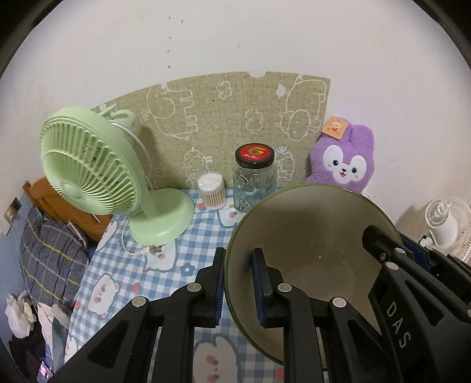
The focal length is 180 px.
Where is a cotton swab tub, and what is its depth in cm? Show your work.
Pixel: (212, 191)
Opposite edges: (209, 172), (214, 210)
Apparent size = √((214 - 209)² + (210 - 172)²) = 38 px
Actual size ≈ 8.6 cm
Depth = focal length × actual size / apparent size = 180 × 8.6 / 38 = 40.7 cm
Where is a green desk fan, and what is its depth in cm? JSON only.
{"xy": [97, 177], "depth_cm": 16.9}
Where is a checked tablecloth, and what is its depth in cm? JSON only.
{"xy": [182, 250], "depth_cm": 34.7}
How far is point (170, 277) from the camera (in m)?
0.308
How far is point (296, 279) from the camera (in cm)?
14.1
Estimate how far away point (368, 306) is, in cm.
11.0
